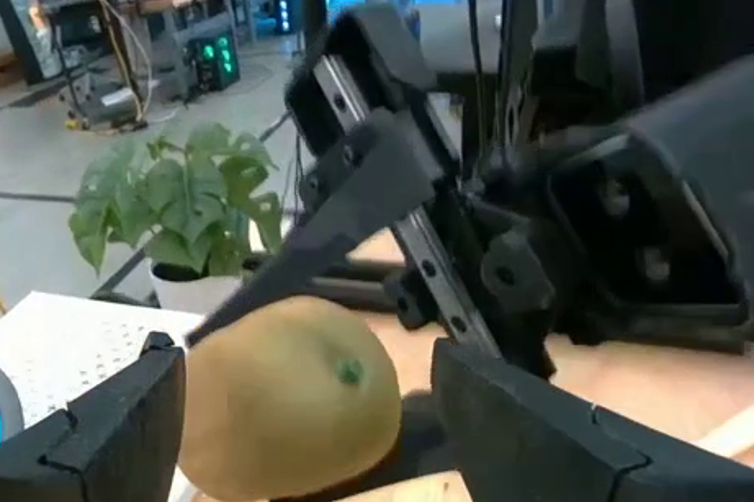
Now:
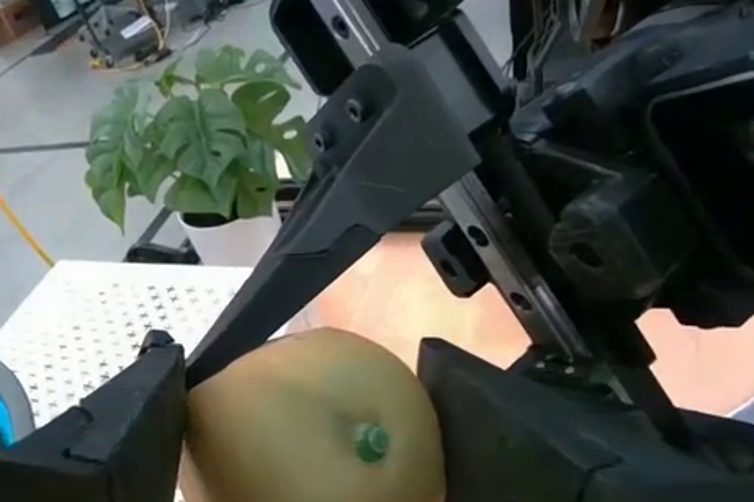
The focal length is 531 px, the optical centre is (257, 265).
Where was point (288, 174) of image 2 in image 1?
[259, 243]
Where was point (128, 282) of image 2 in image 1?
[99, 318]
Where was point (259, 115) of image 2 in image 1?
[239, 186]
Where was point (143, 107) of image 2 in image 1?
[138, 162]
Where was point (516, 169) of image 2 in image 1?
[453, 232]
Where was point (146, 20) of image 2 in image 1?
[128, 92]
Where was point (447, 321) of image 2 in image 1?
hidden
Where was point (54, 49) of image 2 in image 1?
[32, 105]
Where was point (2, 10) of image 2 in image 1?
out of view
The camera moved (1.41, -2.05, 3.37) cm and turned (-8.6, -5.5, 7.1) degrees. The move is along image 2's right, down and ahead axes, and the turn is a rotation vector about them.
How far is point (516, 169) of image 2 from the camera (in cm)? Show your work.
Same point in image 1: (453, 232)
Lens distortion: small
Without the rotation = (453, 232) rotated by (8.6, 5.5, -7.1) degrees = (508, 118)
Disparity in y = 118 - 169 = -51 px
Pixels from centre = 118 - 265 = -147 px
Depth = (focal length · move down - pixels from centre · move ahead) / disparity = (531 · (-2.05) - (-147) · 3.37) / (-51) = (-1088.55 - (-495.39)) / (-51) = -593.16 / (-51) = 11.6 cm
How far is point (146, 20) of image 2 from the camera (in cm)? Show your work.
Same point in image 1: (128, 92)
Lens distortion: small
Without the rotation = (128, 92) rotated by (8.6, 5.5, -7.1) degrees = (149, 19)
Disparity in x = 149 - 146 = 3 px, too small to triangulate
Depth by eye ≈ 448.8 cm
